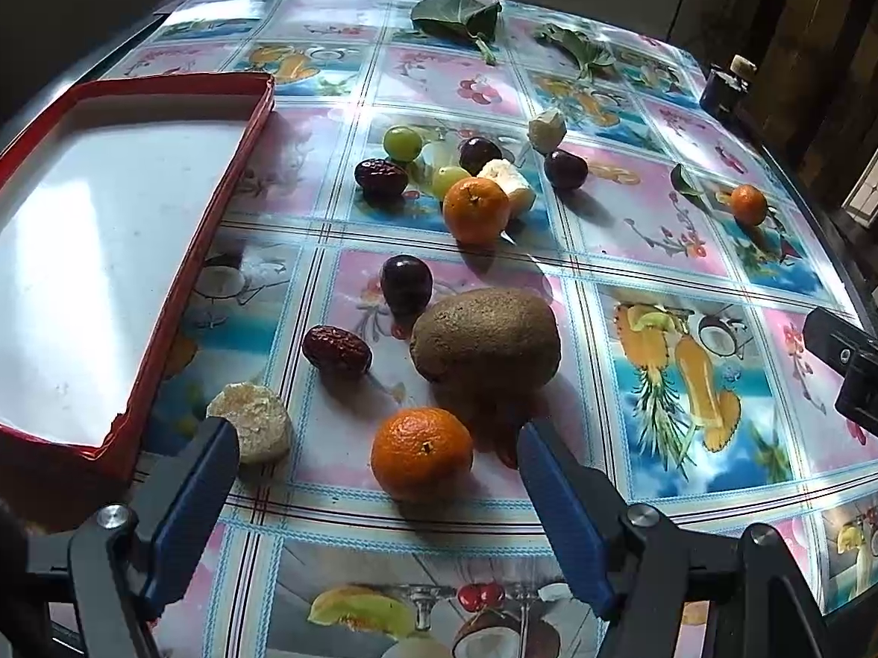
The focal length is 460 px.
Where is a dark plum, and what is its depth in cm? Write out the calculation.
Location: (406, 280)
Edge pixels: (406, 255), (406, 316)
Span in pixels = 316 − 255 = 61 px
Real span ≈ 2.8 cm
Depth = focal length × real span / span in pixels = 460 × 2.8 / 61 = 21.1 cm
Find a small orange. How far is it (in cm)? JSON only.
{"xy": [421, 453], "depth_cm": 14.7}
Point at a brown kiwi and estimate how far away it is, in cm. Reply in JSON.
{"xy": [486, 343], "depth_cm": 17.0}
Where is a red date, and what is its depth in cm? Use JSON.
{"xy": [337, 349], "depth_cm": 18.5}
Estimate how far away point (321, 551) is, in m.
0.15
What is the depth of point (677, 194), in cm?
31.0
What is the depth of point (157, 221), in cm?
24.8
